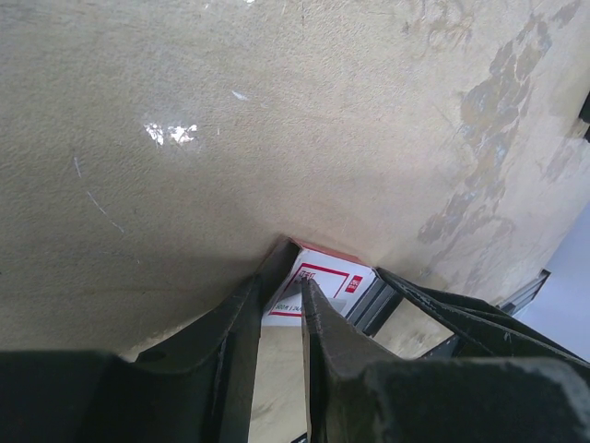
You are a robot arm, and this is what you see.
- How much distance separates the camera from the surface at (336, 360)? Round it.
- ~7cm
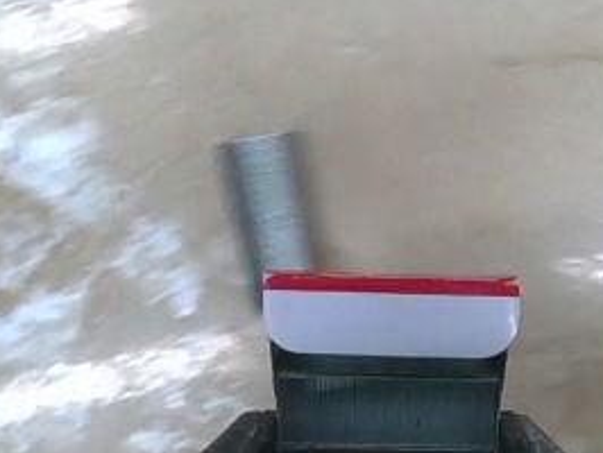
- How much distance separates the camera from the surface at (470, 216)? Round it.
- ~18cm
